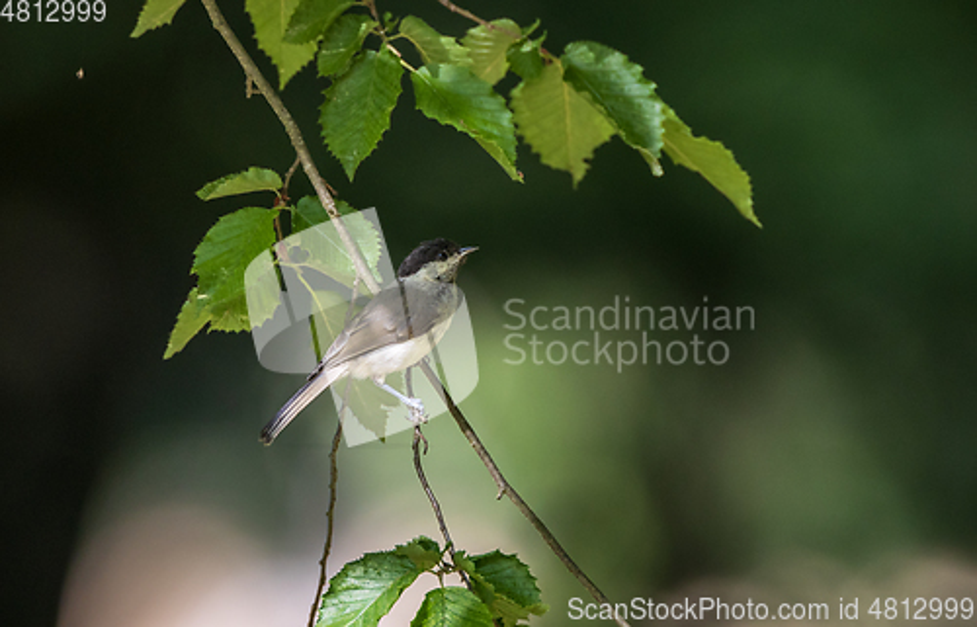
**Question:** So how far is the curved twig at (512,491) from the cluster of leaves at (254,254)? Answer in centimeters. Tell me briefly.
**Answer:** Around 12.8 centimetres.

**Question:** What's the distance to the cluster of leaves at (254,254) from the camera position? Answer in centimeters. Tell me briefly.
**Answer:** Approximately 37.3 centimetres.

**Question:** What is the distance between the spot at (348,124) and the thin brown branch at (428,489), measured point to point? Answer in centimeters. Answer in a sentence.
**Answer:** My estimate is 12.9 centimetres.

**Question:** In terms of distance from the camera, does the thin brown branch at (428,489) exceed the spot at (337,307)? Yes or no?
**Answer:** no

